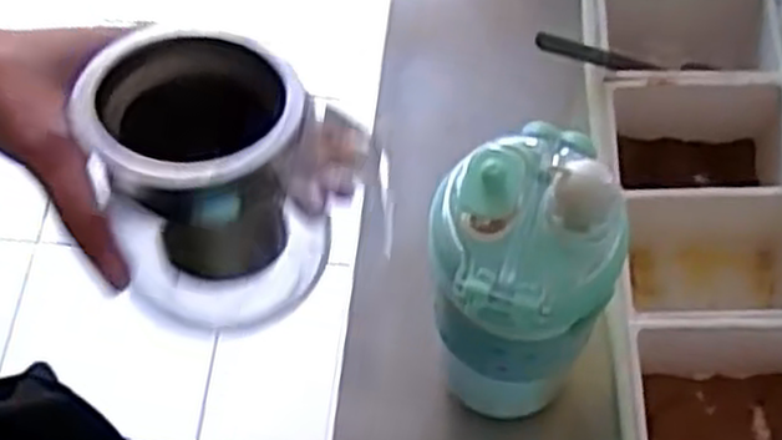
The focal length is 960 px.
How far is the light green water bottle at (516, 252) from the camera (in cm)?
44.4
